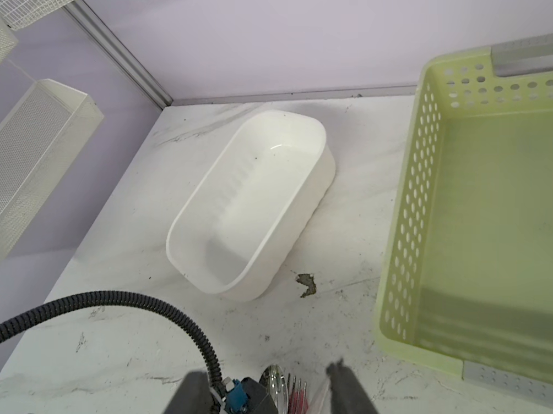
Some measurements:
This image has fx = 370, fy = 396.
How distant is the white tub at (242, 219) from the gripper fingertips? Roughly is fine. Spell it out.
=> Four hundred forty-six millimetres.
